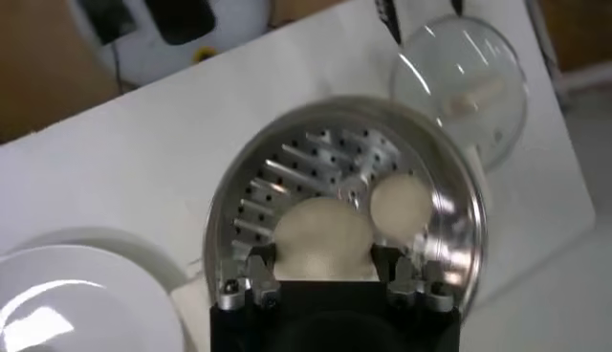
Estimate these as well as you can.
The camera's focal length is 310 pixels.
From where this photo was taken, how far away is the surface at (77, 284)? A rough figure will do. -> 44 centimetres
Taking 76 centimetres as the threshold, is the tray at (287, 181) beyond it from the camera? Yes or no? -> no
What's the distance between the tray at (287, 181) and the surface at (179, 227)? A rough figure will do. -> 21 centimetres
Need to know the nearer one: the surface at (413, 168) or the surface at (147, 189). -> the surface at (413, 168)
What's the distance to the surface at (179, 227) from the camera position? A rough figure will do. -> 47 centimetres
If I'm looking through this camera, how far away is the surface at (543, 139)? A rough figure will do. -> 61 centimetres
